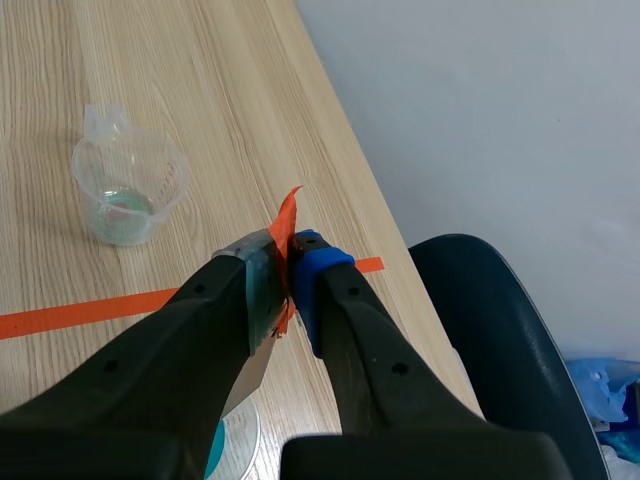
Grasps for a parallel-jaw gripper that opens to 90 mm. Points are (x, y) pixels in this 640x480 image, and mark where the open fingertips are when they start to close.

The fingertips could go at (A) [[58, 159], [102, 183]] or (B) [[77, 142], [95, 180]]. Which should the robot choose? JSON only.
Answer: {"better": "A", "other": "slips"}

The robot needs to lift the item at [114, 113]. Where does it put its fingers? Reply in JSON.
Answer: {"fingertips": [[66, 145], [106, 176]]}

